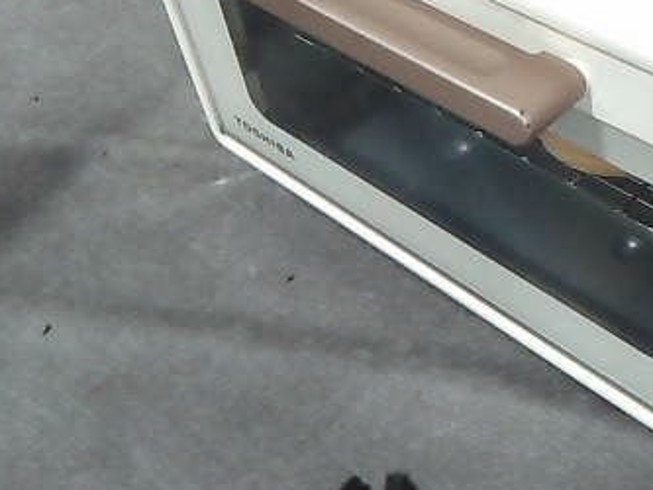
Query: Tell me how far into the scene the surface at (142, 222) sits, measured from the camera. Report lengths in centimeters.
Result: 49.1
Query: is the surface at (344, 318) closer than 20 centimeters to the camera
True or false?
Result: False.
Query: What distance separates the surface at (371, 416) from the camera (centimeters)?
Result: 39.9
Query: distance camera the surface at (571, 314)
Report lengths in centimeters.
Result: 34.2
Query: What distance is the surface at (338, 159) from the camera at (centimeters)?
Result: 41.6
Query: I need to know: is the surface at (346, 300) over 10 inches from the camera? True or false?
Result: True.
